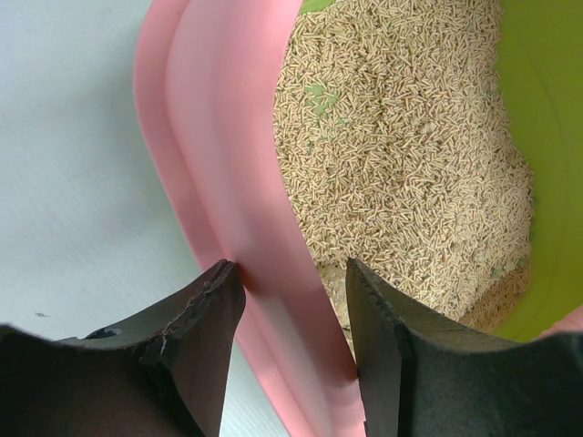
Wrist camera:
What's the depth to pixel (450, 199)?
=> 10.4 in
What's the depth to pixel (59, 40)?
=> 7.7 in
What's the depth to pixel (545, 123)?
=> 10.6 in
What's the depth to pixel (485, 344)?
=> 2.5 in
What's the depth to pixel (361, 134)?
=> 9.7 in
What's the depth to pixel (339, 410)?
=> 5.1 in
